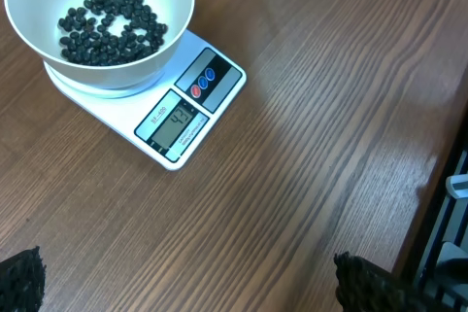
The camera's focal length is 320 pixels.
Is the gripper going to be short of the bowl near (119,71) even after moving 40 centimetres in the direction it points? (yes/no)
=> No
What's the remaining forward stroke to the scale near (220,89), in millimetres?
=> 289 millimetres
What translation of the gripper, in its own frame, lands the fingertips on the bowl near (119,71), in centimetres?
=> Left 6.4 centimetres, up 2.1 centimetres, forward 19.8 centimetres
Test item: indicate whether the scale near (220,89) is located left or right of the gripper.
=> Right
